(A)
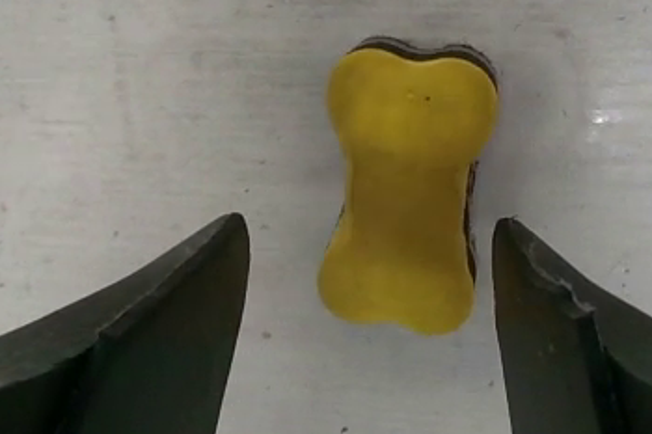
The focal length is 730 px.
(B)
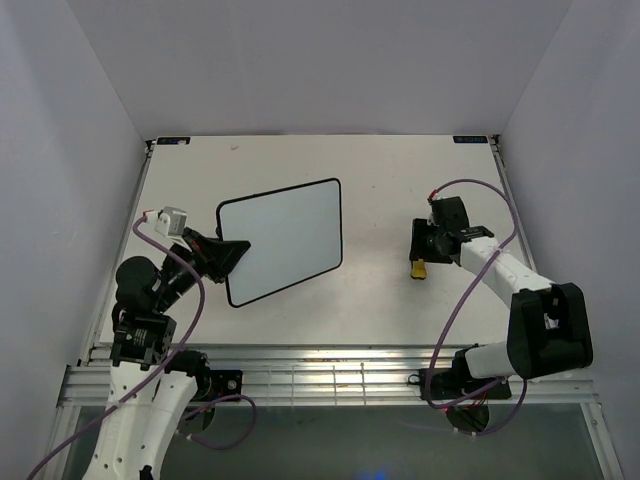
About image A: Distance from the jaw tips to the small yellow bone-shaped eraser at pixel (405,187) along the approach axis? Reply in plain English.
Something like 2.3 centimetres.
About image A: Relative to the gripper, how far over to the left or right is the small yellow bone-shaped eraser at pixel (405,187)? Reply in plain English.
0.8 centimetres right, approximately.
